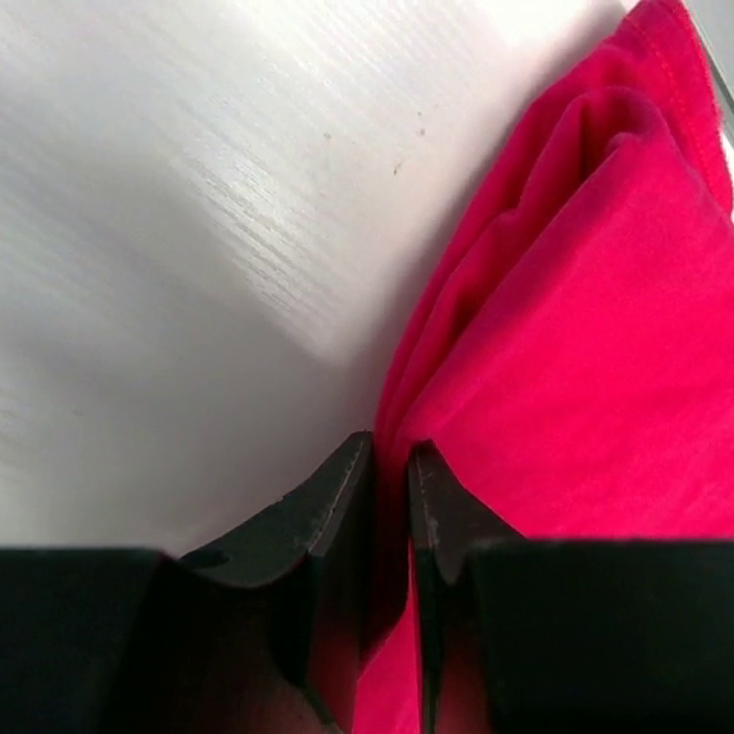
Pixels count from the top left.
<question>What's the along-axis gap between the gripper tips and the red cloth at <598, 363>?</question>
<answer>~3 cm</answer>
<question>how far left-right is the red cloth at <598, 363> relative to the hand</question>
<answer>right: 6 cm</answer>
